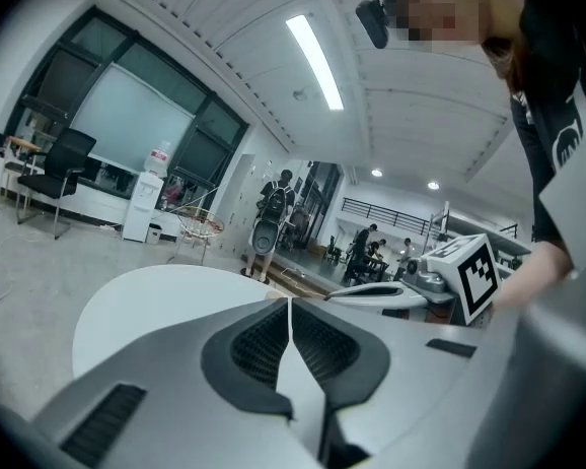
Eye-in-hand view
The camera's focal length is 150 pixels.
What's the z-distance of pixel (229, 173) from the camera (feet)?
8.4 ft.

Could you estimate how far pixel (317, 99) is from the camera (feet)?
6.1 ft.

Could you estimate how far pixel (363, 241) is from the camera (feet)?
10.9 ft.

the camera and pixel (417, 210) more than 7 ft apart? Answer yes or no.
Yes.

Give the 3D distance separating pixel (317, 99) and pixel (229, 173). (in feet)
6.4 ft.

